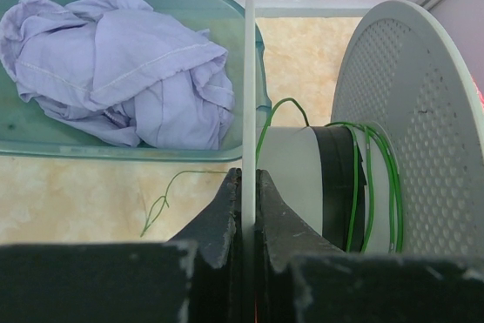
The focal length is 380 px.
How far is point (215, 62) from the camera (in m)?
0.519
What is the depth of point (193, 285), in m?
0.035
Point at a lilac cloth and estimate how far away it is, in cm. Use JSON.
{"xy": [119, 71], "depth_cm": 42.2}
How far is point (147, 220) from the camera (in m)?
0.456
